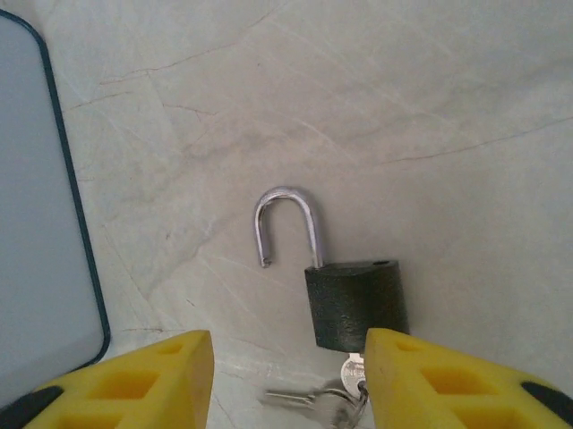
### In the picture, do the jaws of the gripper sit to the left or to the right of the padlock at (356, 303)?
left

### How must the spare key at (296, 395) translate in the camera frame (left/right, up/down, forward/back) to arrive where the padlock at (356, 303) is?
right 1.8 cm; up 4.3 cm; back 2.6 cm

